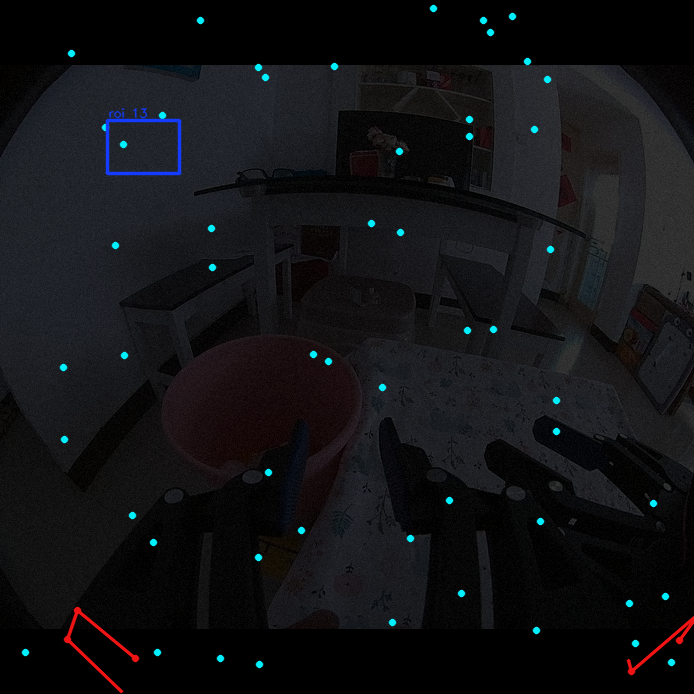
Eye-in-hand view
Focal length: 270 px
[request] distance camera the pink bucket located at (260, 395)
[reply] Around 396 mm
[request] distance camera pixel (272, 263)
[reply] Around 610 mm
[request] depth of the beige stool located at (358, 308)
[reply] Around 580 mm
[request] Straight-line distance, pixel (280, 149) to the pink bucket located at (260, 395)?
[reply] Around 1755 mm
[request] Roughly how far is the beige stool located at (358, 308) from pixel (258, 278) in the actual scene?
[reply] Around 260 mm
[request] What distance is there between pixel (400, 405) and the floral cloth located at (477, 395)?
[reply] Around 119 mm
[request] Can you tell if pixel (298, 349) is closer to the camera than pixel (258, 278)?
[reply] Yes
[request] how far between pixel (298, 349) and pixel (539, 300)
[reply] Around 3128 mm
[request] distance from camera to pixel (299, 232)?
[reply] Around 1517 mm
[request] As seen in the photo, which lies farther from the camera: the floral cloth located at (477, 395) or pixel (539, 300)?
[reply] Pixel (539, 300)
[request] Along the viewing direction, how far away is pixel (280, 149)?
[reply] Around 1338 mm
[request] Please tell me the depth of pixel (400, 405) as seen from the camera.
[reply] Around 319 mm
